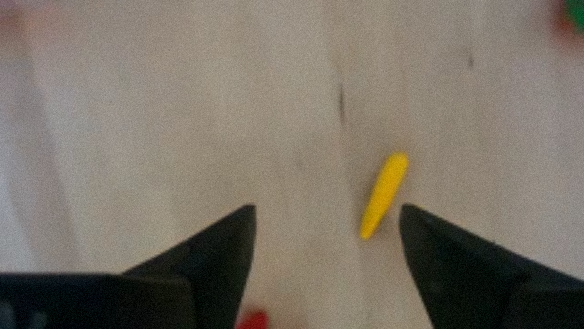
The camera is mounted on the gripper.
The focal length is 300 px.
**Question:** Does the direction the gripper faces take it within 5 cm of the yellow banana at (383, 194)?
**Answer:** No

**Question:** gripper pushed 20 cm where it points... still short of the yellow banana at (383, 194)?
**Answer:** No

